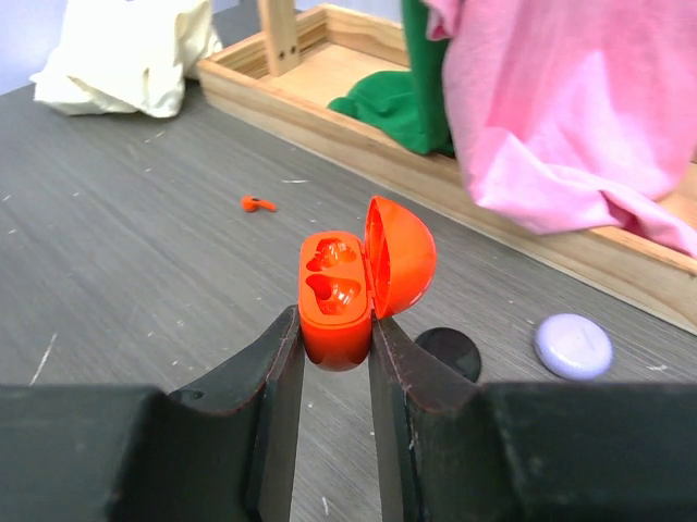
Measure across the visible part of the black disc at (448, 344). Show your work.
True span ≈ 4.2 cm
Edge pixels: (428, 330), (481, 367)
Apparent span = √((481 − 428)² + (367 − 330)²) = 65 px
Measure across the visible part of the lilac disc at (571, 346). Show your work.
True span ≈ 5.0 cm
Edge pixels: (534, 346), (612, 346)
Apparent span = 612 − 534 = 78 px
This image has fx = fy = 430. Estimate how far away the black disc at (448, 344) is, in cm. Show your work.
Depth = focal length × true span ÷ apparent span = 430 × 4.2 ÷ 65 = 27.8 cm
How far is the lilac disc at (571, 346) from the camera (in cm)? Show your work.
Depth = focal length × true span ÷ apparent span = 430 × 5.0 ÷ 78 = 27.6 cm
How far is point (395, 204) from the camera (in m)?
0.125
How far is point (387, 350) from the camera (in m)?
0.102
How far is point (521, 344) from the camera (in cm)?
31.2
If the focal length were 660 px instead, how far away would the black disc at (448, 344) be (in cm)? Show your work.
Depth = focal length × true span ÷ apparent span = 660 × 4.2 ÷ 65 = 42.6 cm
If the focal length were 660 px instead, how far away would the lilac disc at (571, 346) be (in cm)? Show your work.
Depth = focal length × true span ÷ apparent span = 660 × 5.0 ÷ 78 = 42.3 cm
